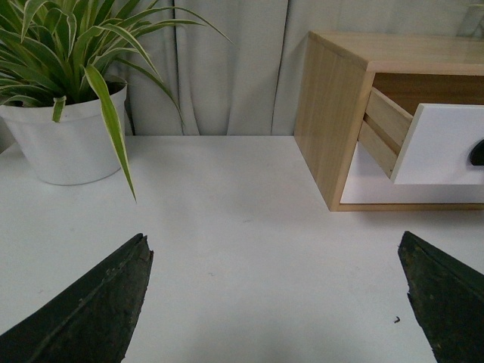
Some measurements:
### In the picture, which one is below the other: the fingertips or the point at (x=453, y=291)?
The point at (x=453, y=291)

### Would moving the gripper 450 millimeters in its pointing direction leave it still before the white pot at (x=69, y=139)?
No

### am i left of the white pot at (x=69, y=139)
No

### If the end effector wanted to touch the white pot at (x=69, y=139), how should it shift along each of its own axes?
248 millimeters to the left, then 84 millimeters down, then 311 millimeters forward

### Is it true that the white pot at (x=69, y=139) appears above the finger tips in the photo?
Yes

